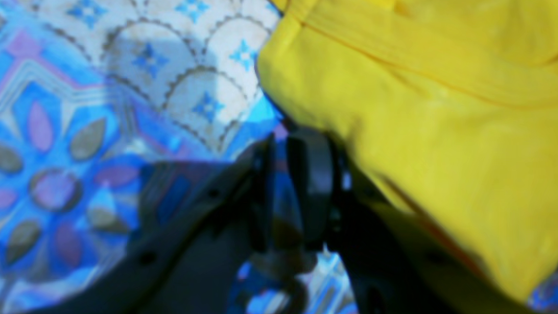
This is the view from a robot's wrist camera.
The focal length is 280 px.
From this vantage point, how far off is the point at [147, 222]?
Answer: 0.123 m.
Estimate the distance between the camera and the point at [277, 241].
Answer: 0.134 m.
Give me the range from the camera to the point at [432, 269].
Answer: 0.057 m.
What's the distance from my viewpoint to the point at [292, 56]?
Answer: 0.124 m.
Need depth of the point at [224, 32] from the camera.
Answer: 0.129 m.
Tell me how far into the scene the point at [275, 24] sits, measured from the camera.
Answer: 0.132 m.
